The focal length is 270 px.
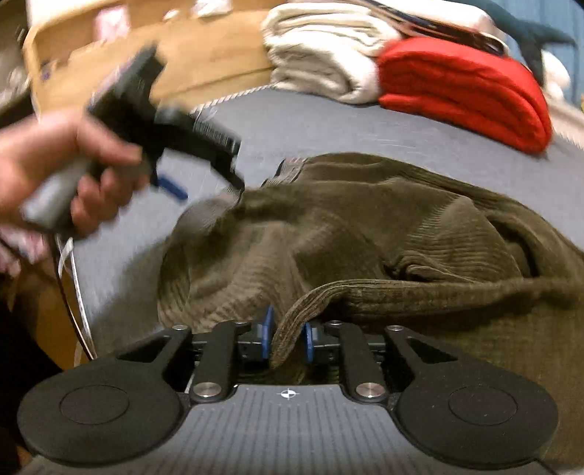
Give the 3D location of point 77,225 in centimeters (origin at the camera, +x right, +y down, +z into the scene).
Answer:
(-18.1, -1.2, 18.3)

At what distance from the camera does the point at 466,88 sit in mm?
590

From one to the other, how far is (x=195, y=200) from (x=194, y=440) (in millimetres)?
473

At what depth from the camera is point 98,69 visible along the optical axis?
766mm

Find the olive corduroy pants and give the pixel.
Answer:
(365, 226)

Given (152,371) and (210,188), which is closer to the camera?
(152,371)

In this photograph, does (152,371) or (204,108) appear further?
(204,108)

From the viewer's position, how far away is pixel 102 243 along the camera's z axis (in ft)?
1.37

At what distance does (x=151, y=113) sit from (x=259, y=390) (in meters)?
0.23

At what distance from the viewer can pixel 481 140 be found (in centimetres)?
62.7

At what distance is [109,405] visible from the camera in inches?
1.73

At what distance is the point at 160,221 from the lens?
438 mm

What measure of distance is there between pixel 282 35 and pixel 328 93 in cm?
41.9

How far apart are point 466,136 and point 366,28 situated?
1.734 ft

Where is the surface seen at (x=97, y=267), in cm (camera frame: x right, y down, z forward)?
(-31.7, 4.6, 36.8)

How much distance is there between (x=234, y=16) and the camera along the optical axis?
0.97m

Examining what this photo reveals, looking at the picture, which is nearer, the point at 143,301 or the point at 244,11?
the point at 143,301

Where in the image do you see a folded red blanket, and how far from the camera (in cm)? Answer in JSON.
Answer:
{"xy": [468, 93], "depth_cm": 60.0}

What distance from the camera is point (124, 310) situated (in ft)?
0.98
